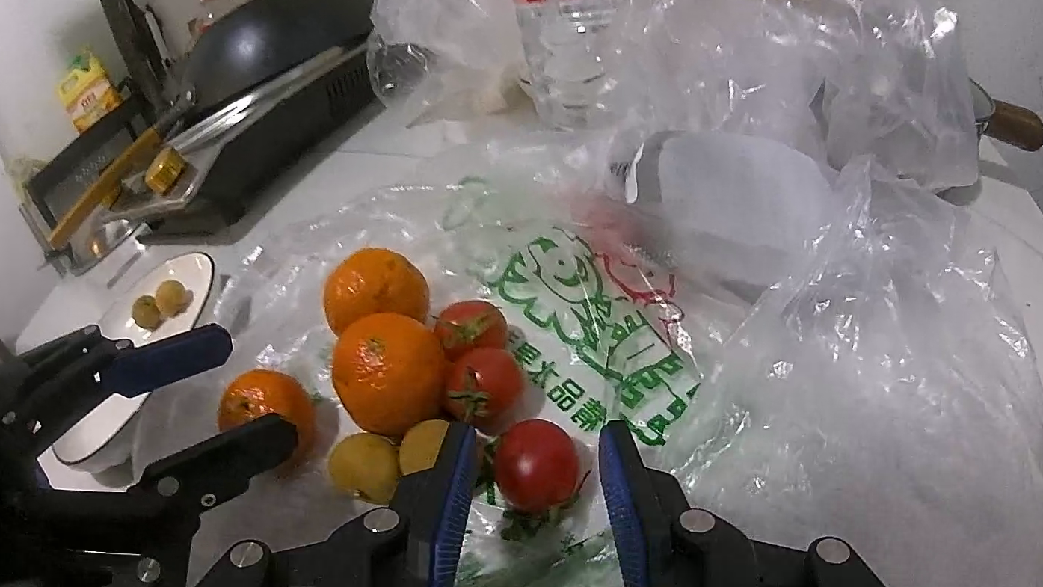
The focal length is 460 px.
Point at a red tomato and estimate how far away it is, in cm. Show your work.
Position in the image: (536, 466)
Endpoints: (515, 424), (556, 506)
Apparent span = sqrt((556 - 515)^2 + (506 - 424)^2) = 92 px
Real span ≈ 2.7 cm
Distance from the camera = focal length * real span / apparent span = 460 * 2.7 / 92 = 13.5 cm
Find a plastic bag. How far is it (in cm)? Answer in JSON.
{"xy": [872, 409], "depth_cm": 9.7}
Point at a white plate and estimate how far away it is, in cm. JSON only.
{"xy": [191, 271], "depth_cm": 26.3}
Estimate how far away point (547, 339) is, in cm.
18.2
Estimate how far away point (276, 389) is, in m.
0.153
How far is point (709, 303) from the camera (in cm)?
15.1
